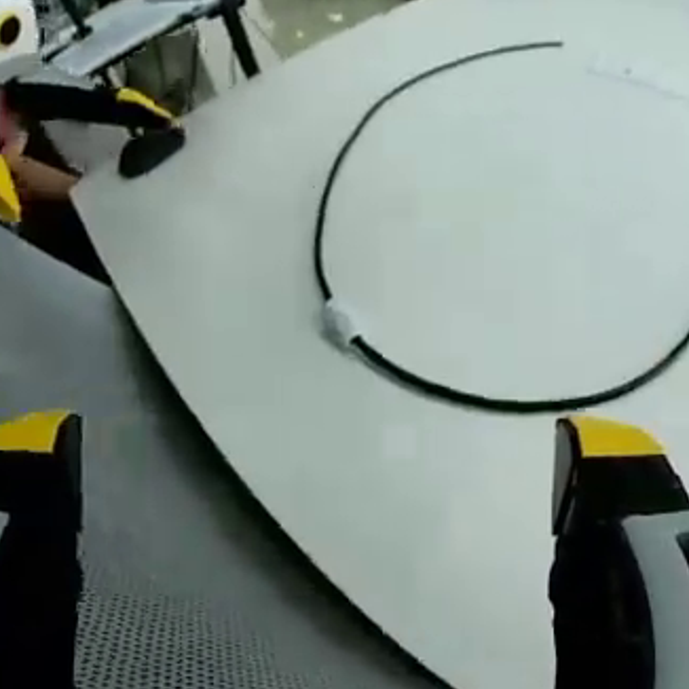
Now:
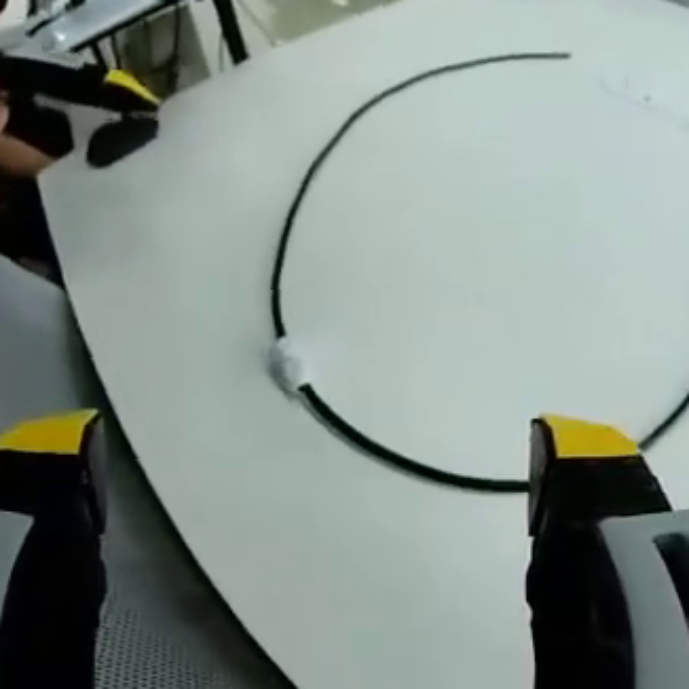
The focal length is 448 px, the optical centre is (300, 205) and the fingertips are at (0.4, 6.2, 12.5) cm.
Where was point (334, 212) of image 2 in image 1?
[363, 196]
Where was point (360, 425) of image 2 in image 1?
[408, 366]
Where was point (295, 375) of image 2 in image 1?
[347, 328]
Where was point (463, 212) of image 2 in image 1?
[477, 184]
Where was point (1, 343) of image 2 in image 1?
[54, 336]
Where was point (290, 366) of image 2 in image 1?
[341, 321]
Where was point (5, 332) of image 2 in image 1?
[57, 327]
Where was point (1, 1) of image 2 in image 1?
[13, 30]
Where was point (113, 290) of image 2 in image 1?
[161, 283]
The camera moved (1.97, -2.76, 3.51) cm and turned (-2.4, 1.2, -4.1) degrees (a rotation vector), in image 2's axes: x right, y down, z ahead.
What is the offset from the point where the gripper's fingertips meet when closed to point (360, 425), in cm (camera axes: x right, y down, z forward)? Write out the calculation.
In image 1: (408, 366)
Lens distortion: too large to triangulate
Depth by eye ≈ 22.2 cm
Right of the camera ≈ 3.2 cm
Down from the camera ≈ 12.0 cm
From the fingertips = (right, down, depth) − fingertips = (3.2, 12.0, 22.2) − (0.4, 6.2, 12.5) = (2.8, 5.8, 9.7) cm
Between the fingers? no
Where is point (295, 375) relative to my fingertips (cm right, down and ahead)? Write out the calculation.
In image 1: (347, 328)
Lens distortion: small
With the camera's turn undone = (347, 328) rotated by (2.4, -1.2, 4.1) degrees = (329, 311)
Disparity in y = 311 − 375 = -64 px
Pixels from centre = 311 − 205 = 106 px
Depth = (focal length × move down − pixels from centre × move ahead) ÷ disparity = (448 × (-2.76) − 106 × 3.51) ÷ (-64) = (-1236.48 − 372.06) ÷ (-64) = -1608.54 ÷ (-64) = 25.1 cm
Right of the camera ≈ -0.3 cm
Down from the camera ≈ 10.1 cm
From the fingertips = (right, down, depth) − fingertips = (-0.3, 10.1, 25.1) − (0.4, 6.2, 12.5) = (-0.7, 3.9, 12.6) cm
Between the fingers? no
